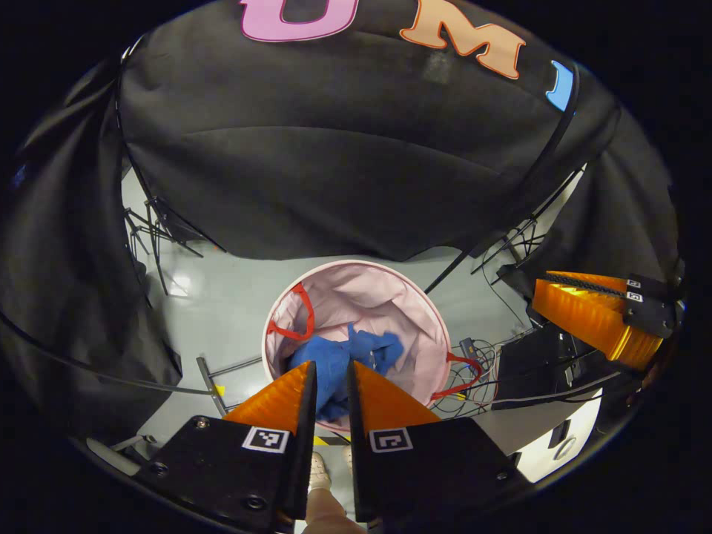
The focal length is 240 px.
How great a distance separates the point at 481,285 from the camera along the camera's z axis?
105.5 centimetres

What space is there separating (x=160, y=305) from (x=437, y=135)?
4.056ft

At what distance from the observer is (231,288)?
34.12 inches

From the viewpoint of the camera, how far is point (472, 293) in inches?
40.55

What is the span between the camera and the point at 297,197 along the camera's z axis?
0.64 metres

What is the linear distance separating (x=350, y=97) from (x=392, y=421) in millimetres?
572

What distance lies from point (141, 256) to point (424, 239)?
1.32m

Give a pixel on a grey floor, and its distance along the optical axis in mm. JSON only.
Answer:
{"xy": [216, 297], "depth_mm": 842}

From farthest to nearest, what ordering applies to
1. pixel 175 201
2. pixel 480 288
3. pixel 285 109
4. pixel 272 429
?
pixel 480 288 > pixel 175 201 > pixel 285 109 > pixel 272 429

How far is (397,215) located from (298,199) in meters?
0.32

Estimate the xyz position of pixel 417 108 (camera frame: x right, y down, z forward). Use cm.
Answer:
(14.9, -40.2, 40.9)

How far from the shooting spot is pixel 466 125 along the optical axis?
0.44m

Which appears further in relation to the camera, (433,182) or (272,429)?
(433,182)

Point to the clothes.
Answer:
[343, 360]

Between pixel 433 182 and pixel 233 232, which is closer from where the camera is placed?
pixel 433 182

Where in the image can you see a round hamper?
[380, 297]

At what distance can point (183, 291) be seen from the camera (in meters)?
0.82

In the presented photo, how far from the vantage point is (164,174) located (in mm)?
488

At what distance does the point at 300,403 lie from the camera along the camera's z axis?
105 millimetres

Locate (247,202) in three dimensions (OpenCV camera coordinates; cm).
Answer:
(-32.4, -22.5, 63.9)
